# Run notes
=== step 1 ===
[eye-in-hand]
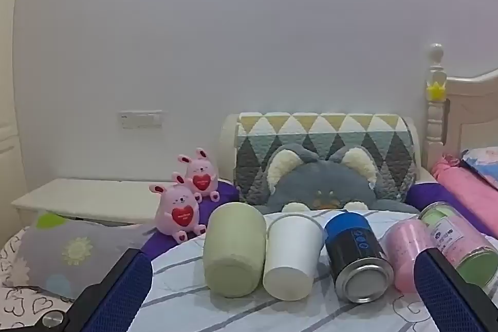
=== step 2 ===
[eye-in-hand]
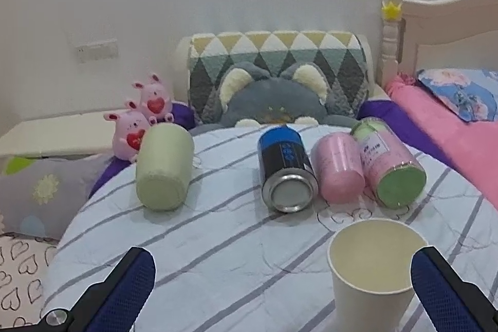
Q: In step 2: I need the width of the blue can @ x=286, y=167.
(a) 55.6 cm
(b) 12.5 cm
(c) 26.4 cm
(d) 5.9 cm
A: (d) 5.9 cm
